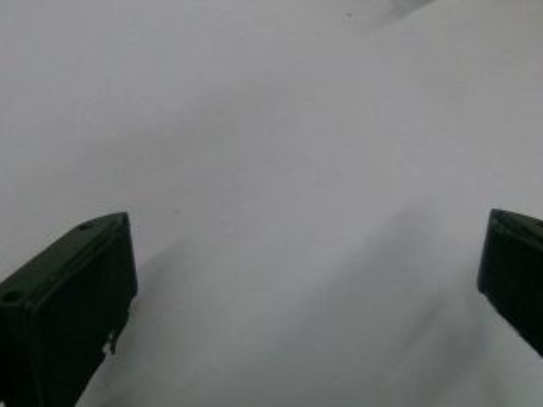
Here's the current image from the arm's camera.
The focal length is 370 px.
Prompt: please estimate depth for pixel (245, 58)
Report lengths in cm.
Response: The depth is 15.2 cm.

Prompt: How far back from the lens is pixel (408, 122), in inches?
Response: 5.6 in or so.

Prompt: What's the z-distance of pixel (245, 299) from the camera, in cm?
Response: Depth: 10.7 cm.

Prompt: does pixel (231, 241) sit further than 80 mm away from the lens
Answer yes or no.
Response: Yes.

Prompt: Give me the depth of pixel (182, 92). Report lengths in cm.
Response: It's roughly 14.1 cm from the lens.

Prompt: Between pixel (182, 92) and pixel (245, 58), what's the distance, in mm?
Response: My estimate is 31 mm.

